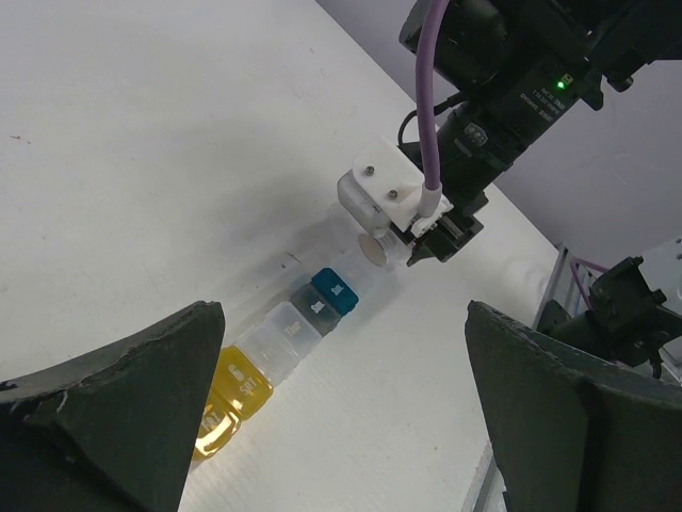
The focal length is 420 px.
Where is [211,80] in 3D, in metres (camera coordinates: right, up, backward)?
(-0.142, 0.196, -0.453)

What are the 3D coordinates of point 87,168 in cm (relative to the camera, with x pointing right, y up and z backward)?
(-18.7, 6.8, -30.6)

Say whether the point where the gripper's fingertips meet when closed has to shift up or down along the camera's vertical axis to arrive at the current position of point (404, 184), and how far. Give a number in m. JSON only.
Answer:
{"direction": "up", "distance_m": 0.063}

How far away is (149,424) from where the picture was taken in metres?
0.096

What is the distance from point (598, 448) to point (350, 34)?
880 mm

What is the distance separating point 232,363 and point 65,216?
5.94 inches

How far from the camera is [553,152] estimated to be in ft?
2.317

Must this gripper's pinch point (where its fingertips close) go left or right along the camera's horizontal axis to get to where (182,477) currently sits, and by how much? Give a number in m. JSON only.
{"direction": "left", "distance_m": 0.044}

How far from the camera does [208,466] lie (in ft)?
0.770

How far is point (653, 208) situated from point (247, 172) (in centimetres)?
64.6

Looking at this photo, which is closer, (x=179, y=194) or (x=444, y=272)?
(x=179, y=194)

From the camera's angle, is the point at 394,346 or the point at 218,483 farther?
the point at 394,346

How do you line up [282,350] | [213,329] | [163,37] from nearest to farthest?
[213,329]
[282,350]
[163,37]

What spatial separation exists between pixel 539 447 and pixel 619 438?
0.030 m

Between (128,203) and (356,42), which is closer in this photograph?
(128,203)

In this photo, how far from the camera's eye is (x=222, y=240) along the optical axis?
33.4 centimetres

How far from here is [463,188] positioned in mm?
309

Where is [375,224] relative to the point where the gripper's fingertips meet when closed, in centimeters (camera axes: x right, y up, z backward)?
(2.1, 4.0, -10.5)

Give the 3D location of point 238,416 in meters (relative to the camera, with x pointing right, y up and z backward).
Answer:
(-0.058, -0.088, -0.235)

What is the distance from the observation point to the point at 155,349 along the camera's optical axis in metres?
0.098

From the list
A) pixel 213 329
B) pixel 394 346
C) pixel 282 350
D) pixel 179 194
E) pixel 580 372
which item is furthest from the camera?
pixel 394 346

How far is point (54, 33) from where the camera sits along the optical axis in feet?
1.205

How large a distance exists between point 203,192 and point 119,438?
293mm

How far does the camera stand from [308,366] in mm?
309

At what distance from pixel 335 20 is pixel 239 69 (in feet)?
1.222

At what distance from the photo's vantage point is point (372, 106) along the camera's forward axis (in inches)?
25.34

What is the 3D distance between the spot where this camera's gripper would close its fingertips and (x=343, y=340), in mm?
198
